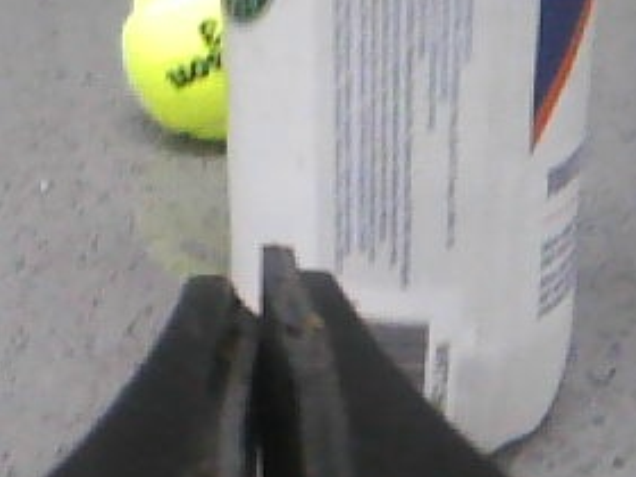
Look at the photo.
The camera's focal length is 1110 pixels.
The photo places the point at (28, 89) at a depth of 44.3cm.
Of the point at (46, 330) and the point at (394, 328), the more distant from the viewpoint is the point at (46, 330).
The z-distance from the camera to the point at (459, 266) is 21.3cm.
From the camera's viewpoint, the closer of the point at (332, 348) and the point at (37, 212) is the point at (332, 348).
